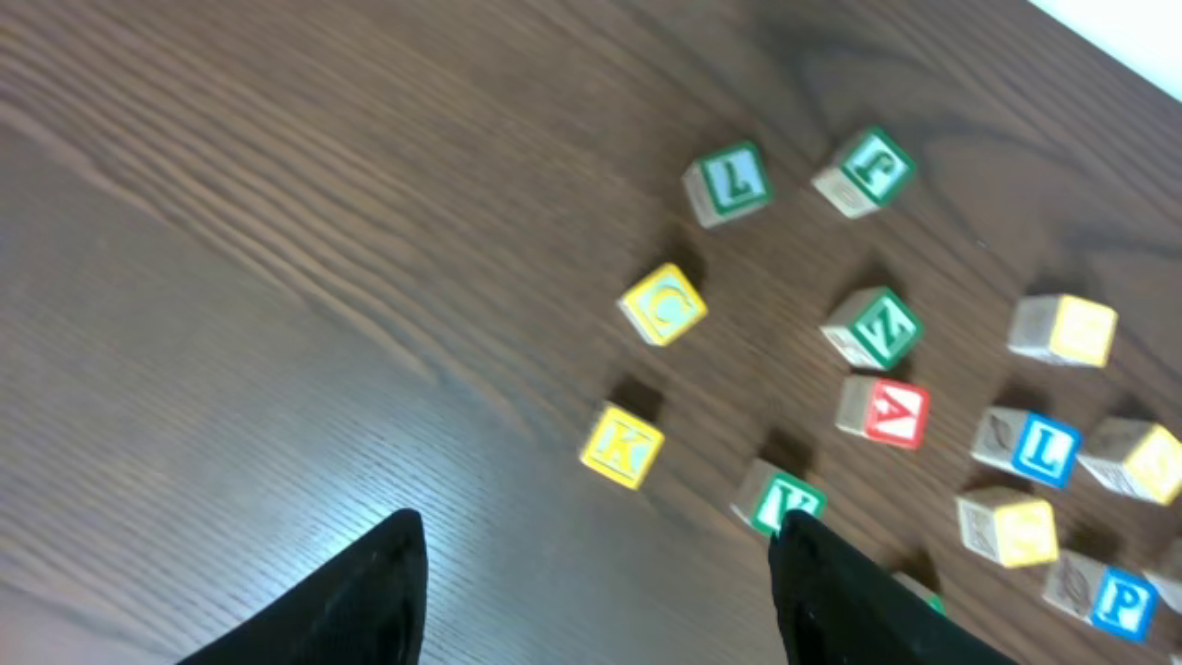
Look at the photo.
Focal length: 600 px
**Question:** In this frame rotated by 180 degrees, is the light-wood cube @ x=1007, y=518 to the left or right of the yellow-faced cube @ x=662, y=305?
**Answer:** Left

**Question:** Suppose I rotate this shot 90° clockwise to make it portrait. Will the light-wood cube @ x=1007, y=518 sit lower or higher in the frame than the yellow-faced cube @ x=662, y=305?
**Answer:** Lower

